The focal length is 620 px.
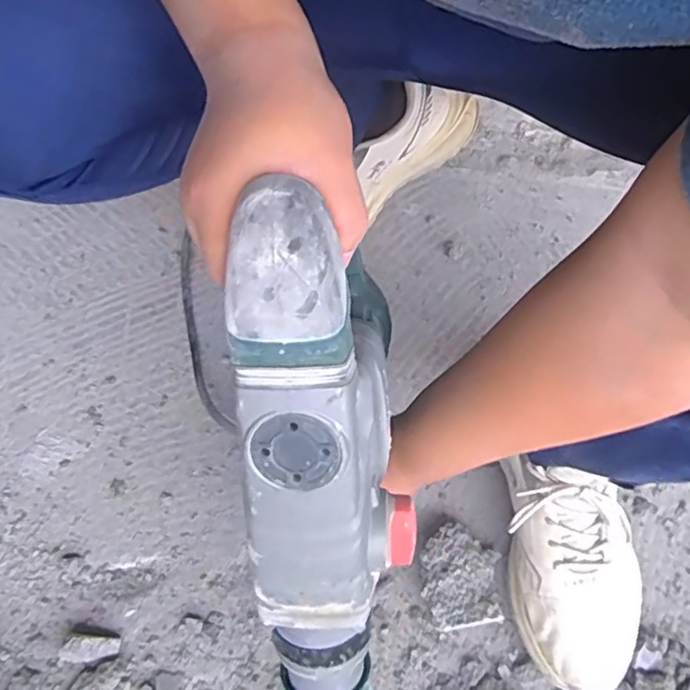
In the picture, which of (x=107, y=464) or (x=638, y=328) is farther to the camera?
(x=107, y=464)

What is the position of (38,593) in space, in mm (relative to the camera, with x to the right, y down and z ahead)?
(-265, 215, 536)

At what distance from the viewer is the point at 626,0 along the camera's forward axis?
7.45 inches

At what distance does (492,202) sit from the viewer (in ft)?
2.522

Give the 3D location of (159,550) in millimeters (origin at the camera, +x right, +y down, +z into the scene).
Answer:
(-168, 186, 559)

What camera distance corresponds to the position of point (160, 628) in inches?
20.84

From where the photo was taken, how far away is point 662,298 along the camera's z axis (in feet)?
0.866

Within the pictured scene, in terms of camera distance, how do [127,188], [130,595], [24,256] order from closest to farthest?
[127,188], [130,595], [24,256]

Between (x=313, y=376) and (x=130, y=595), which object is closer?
(x=313, y=376)

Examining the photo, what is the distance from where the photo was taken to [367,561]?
0.335 m

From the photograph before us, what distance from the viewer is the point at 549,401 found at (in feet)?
1.030

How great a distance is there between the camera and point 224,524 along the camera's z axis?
57.4 cm

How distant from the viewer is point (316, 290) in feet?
0.853

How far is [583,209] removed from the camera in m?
0.773

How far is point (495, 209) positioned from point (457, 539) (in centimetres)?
40.9

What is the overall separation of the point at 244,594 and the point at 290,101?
433 millimetres

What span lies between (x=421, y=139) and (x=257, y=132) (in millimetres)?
404

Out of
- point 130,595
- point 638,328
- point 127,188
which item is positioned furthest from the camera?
point 130,595

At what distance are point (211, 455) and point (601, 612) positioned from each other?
0.367 metres

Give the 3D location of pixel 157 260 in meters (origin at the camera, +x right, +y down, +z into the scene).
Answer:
(-0.211, -0.095, 0.698)

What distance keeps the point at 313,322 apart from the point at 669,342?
154mm

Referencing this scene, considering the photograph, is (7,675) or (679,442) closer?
(679,442)

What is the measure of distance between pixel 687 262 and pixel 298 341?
16.3 centimetres
